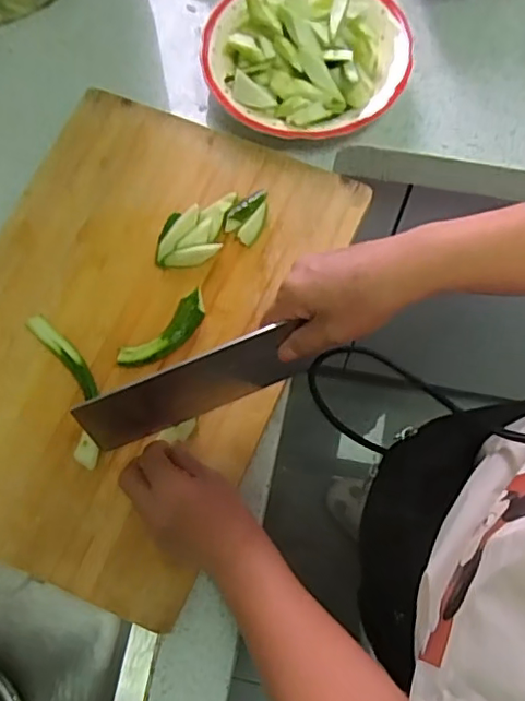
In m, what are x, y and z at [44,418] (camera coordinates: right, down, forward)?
(-0.194, 0.062, 0.541)

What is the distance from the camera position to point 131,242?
0.615m

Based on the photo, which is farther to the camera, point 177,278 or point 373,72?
point 373,72

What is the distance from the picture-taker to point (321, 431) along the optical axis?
1938 mm

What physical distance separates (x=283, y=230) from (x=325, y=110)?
122 millimetres

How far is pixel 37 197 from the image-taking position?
2.084 ft

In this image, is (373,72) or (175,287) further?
(373,72)

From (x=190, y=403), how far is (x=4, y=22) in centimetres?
50.2

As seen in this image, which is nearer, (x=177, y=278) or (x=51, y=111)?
(x=177, y=278)

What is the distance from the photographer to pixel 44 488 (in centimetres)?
51.7

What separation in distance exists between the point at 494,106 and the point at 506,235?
1.183 feet

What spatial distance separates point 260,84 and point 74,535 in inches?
18.43

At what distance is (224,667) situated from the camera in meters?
0.480

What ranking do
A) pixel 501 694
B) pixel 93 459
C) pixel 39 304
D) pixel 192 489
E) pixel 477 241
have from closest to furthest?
1. pixel 501 694
2. pixel 477 241
3. pixel 192 489
4. pixel 93 459
5. pixel 39 304

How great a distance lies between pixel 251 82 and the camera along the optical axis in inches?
25.60

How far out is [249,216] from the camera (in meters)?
0.611

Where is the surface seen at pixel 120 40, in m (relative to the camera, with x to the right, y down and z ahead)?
(-0.152, -0.323, 0.711)

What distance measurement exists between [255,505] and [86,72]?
0.485m

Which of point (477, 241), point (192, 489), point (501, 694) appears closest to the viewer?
point (501, 694)

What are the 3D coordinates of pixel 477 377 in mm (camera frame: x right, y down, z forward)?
(425, 59, 1259)

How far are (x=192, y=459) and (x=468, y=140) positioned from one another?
43.9 cm

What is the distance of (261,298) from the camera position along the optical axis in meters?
0.585

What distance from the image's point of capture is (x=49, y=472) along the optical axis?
0.523 metres
